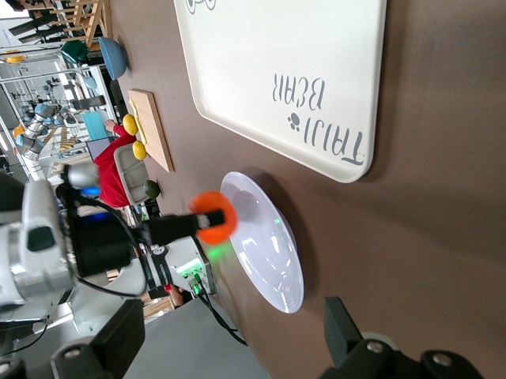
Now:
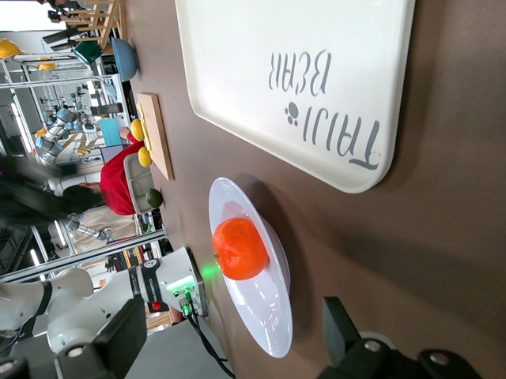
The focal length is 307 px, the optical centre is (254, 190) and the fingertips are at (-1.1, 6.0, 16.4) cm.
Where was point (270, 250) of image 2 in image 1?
[283, 229]
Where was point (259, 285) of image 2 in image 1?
[270, 258]
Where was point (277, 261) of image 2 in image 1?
[290, 237]
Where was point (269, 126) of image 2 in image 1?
[274, 130]
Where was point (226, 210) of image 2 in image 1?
[237, 198]
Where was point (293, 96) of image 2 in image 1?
[295, 109]
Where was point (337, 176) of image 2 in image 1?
[333, 170]
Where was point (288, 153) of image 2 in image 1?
[291, 152]
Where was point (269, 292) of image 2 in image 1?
[280, 263]
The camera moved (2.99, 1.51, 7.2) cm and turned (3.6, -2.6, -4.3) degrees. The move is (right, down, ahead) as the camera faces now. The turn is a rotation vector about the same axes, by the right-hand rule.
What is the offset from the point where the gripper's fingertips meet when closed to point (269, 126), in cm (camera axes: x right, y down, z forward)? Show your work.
Same point in image 1: (274, 130)
Lens distortion: small
Corrected for the turn = (274, 130) rotated by (-3.6, 2.6, 4.3) degrees = (291, 152)
Shift in y = 152 - 126 = 26 px
Pixels from centre = 152 - 190 = -38 px
Depth = (focal length × move down - pixels from centre × move ahead) / shift = (307 × 1.51 - (-38) × 7.2) / 26 = (463.57 - (-273.6)) / 26 = 737.17 / 26 = 28.4 cm
Right of the camera = (x - centre x) × depth / focal length = (269 - 254) × 28.4 / 307 = 1.4 cm
Down from the camera = (y - centre y) × depth / focal length = (126 - 190) × 28.4 / 307 = -5.9 cm
From the fingertips = (right, down, depth) - fingertips = (1.4, -5.9, 28.4) - (-1.1, 6.0, 16.4) = (2.5, -11.9, 12.0) cm
Between the fingers? no
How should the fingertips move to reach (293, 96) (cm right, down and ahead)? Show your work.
Same point in image 1: (295, 109)
Lens distortion: small
Corrected for the turn = (295, 109) rotated by (-3.6, 2.6, 4.3) degrees = (314, 133)
Shift in y = 133 - 96 = 37 px
Pixels from centre = 133 - 190 = -57 px
Depth = (focal length × move down - pixels from centre × move ahead) / shift = (307 × 1.51 - (-57) × 7.2) / 37 = (463.57 - (-410.4)) / 37 = 873.97 / 37 = 23.6 cm
Right of the camera = (x - centre x) × depth / focal length = (293 - 254) × 23.6 / 307 = 3.0 cm
Down from the camera = (y - centre y) × depth / focal length = (96 - 190) × 23.6 / 307 = -7.2 cm
From the fingertips = (right, down, depth) - fingertips = (3.0, -7.2, 23.6) - (-1.1, 6.0, 16.4) = (4.1, -13.2, 7.2) cm
Between the fingers? no
